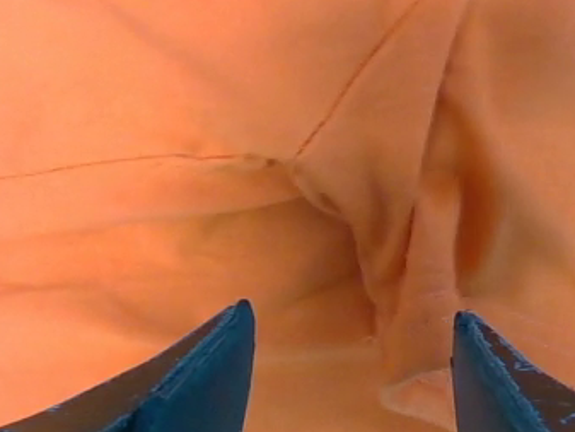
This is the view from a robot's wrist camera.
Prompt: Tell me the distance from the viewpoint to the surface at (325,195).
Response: 0.173 meters.

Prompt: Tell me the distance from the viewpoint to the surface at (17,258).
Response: 0.189 meters.

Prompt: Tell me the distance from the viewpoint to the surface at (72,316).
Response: 0.191 meters.

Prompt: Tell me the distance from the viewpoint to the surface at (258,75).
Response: 0.168 meters.

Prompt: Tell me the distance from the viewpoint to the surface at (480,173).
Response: 0.175 meters.

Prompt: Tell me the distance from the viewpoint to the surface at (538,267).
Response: 0.188 meters.

